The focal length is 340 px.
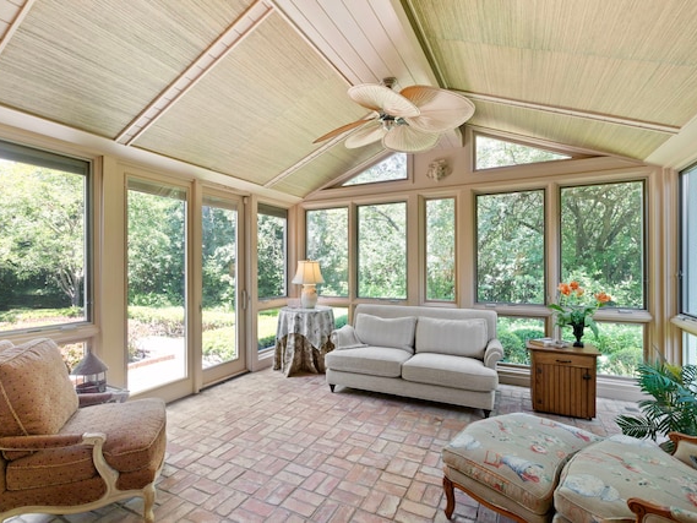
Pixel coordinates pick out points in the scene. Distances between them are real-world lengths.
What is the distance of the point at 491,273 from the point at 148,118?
397 centimetres

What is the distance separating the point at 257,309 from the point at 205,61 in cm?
306

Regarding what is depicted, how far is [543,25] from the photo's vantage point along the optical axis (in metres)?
1.91

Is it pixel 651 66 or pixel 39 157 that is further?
pixel 39 157

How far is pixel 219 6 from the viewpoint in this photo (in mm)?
2046

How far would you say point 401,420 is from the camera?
3.13 metres

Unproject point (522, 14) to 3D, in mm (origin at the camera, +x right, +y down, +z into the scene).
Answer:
(933, -1335, 1864)

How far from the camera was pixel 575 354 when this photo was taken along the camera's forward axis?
10.4 ft

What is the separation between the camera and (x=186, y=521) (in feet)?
6.09

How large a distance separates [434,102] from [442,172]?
244cm

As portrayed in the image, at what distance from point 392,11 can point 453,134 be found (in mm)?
1967

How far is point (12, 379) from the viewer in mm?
1661

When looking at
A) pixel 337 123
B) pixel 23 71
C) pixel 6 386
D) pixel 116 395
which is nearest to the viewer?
pixel 6 386

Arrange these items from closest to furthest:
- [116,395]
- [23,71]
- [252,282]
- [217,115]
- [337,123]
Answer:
[23,71] < [116,395] < [217,115] < [337,123] < [252,282]

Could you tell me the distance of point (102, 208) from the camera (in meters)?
2.93

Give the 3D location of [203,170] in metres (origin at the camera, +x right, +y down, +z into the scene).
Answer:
(-1.58, -0.99, 3.64)

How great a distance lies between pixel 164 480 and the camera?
220cm

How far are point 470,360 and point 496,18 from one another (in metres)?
2.84

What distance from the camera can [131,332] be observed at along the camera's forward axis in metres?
3.22

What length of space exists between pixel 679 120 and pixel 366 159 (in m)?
3.17

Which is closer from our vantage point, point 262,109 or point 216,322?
point 262,109

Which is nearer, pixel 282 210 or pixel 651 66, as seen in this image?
pixel 651 66

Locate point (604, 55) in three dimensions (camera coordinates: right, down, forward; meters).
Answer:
(1.49, -1.20, 2.04)
